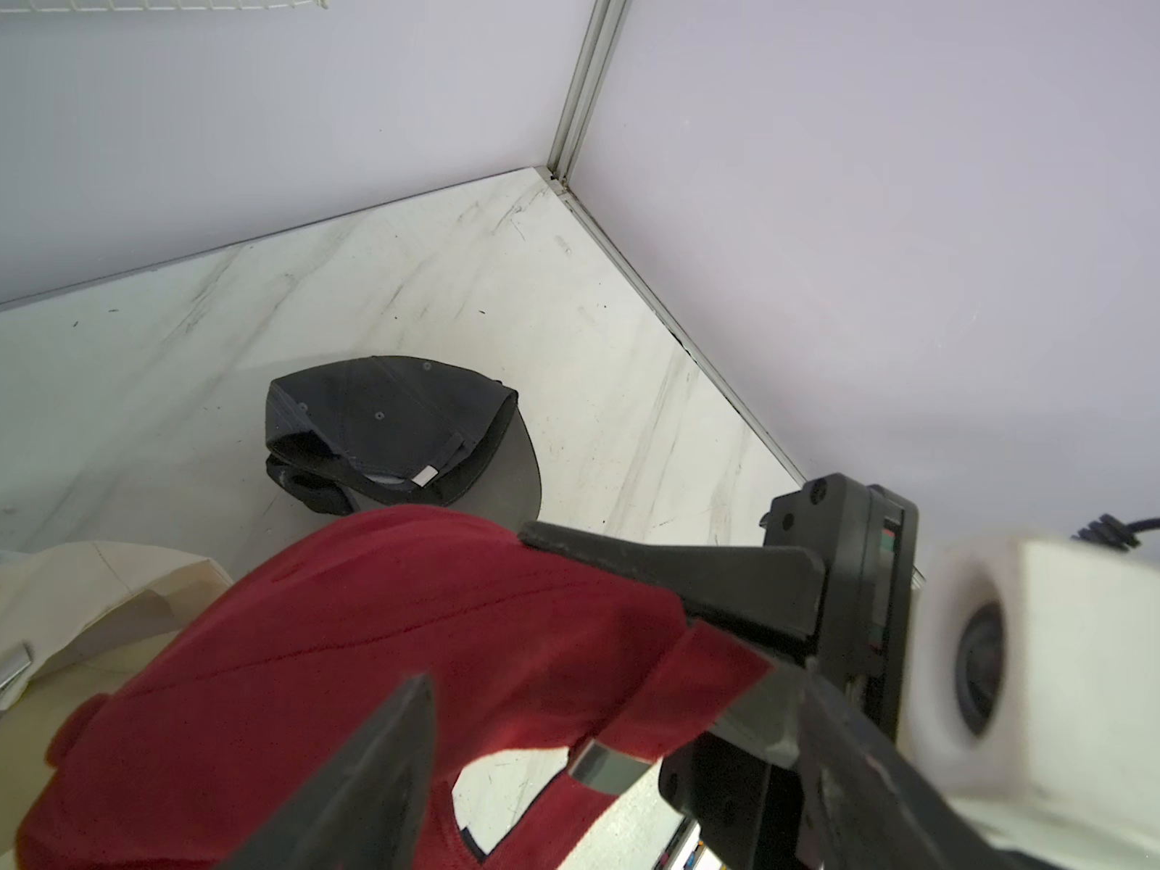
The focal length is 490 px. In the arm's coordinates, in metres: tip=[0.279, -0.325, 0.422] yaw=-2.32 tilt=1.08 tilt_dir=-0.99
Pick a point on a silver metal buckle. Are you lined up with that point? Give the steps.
Silver metal buckle: at (607, 765)
Where the gripper would land, going straight down: (575, 715)
Error right in the picture ≈ 0.012 m
Error up in the picture ≈ -0.010 m
Picture right, in the arm's axes = (cos(yaw), sin(yaw)) = (cos(-2.32), sin(-2.32)) = (-0.681, -0.732)
Picture up, in the arm's axes = (-sin(yaw), cos(yaw)) = (0.732, -0.681)
Move = error right · picture right + error up · picture up = 0.012 · (-0.681, -0.732) + (-0.010) · (0.732, -0.681) = (-0.015, -0.002) m
Target = tip + move = (0.279, -0.325) + (-0.015, -0.002) = (0.264, -0.327) m
Distance to move = √((-0.015)² + (-0.002)²) = 0.015 m
Lined up (within 0.02 m)? 0.015 < 0.02, so yes
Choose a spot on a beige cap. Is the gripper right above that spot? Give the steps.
Beige cap: at (50, 639)
Where the gripper would land, going straight down: (575, 715)
Error right in the picture ≈ -0.210 m
Error up in the picture ≈ 0.042 m
Picture right, in the arm's axes = (cos(yaw), sin(yaw)) = (cos(-2.32), sin(-2.32)) = (-0.681, -0.732)
Picture up, in the arm's axes = (-sin(yaw), cos(yaw)) = (0.732, -0.681)
Move = error right · picture right + error up · picture up = -0.210 · (-0.681, -0.732) + 0.042 · (0.732, -0.681) = (0.174, 0.125) m
Target = tip + move = (0.279, -0.325) + (0.174, 0.125) = (0.453, -0.200) m
Distance to move = √(0.174² + 0.125²) = 0.214 m
Lined up (within 0.02 m)? 0.214 ≥ 0.02, so no
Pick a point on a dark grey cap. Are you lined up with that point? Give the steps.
Dark grey cap: at (391, 428)
Where the gripper would land, going straight down: (575, 715)
Error right in the picture ≈ -0.087 m
Error up in the picture ≈ 0.249 m
Picture right, in the arm's axes = (cos(yaw), sin(yaw)) = (cos(-2.32), sin(-2.32)) = (-0.681, -0.732)
Picture up, in the arm's axes = (-sin(yaw), cos(yaw)) = (0.732, -0.681)
Move = error right · picture right + error up · picture up = -0.087 · (-0.681, -0.732) + 0.249 · (0.732, -0.681) = (0.242, -0.106) m
Target = tip + move = (0.279, -0.325) + (0.242, -0.106) = (0.521, -0.431) m
Distance to move = √(0.242² + (-0.106)²) = 0.264 m
Lined up (within 0.02 m)? 0.264 ≥ 0.02, so no
